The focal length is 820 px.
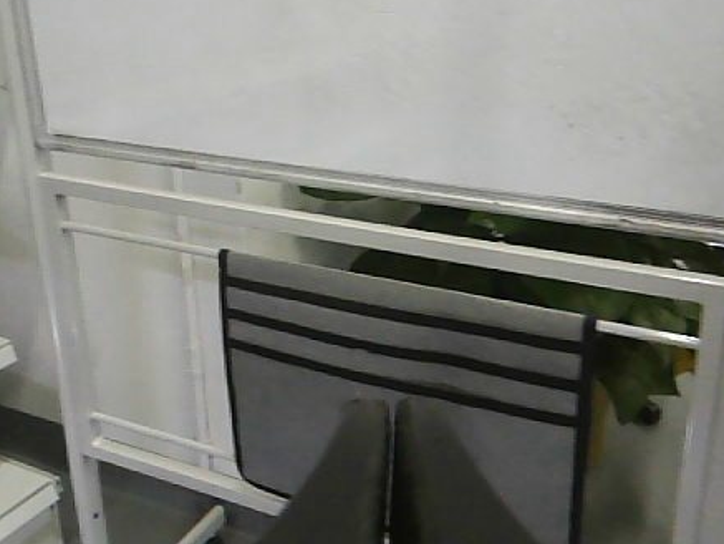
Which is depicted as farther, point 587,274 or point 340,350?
point 340,350

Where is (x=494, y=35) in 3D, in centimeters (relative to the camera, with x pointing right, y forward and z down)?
(11.0, 67.5, -19.6)

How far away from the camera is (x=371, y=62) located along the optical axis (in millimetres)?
732

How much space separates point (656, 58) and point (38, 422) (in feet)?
4.858

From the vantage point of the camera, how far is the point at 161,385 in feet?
4.977

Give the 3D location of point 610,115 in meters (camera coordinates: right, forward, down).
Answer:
(0.200, 0.654, -0.126)

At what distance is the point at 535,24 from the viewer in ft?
2.155

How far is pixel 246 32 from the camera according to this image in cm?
77.9

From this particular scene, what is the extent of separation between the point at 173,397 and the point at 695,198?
1.096 metres

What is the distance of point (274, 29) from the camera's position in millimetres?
765

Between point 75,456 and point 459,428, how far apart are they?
57.6cm

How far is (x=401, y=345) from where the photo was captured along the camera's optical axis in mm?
814

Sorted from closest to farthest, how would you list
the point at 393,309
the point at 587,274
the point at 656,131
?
1. the point at 656,131
2. the point at 587,274
3. the point at 393,309

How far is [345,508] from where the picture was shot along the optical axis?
0.086m

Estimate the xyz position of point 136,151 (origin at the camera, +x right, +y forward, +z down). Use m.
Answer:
(-0.240, 0.885, -0.128)

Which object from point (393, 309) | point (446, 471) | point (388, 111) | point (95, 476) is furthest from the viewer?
point (95, 476)

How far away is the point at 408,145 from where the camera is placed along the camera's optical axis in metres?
0.744

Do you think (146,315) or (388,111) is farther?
(146,315)

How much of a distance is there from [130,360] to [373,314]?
84.7 centimetres

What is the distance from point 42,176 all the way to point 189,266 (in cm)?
42.7

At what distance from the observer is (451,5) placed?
682 millimetres

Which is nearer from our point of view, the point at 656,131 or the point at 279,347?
the point at 656,131

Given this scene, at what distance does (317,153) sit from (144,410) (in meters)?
0.931
